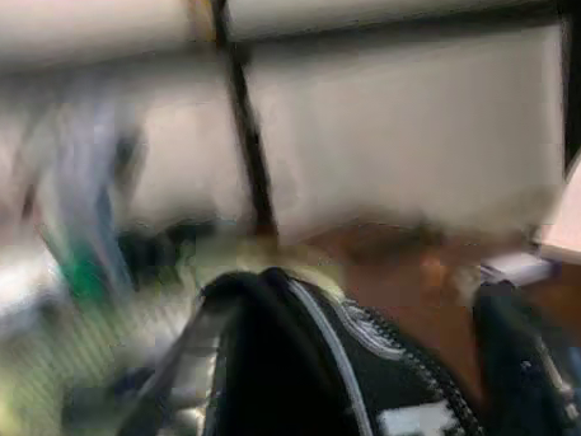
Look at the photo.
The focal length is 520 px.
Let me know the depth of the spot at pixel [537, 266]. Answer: 661 mm.
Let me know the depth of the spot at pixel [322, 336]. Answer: 93 mm.
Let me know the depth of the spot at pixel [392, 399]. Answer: 87 mm.
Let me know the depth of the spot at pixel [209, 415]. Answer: 72 mm.
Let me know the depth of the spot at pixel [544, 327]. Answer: 87 mm.
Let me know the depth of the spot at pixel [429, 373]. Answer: 94 mm.
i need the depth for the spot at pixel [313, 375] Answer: 90 mm.
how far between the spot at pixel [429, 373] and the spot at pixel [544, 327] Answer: 22 mm.
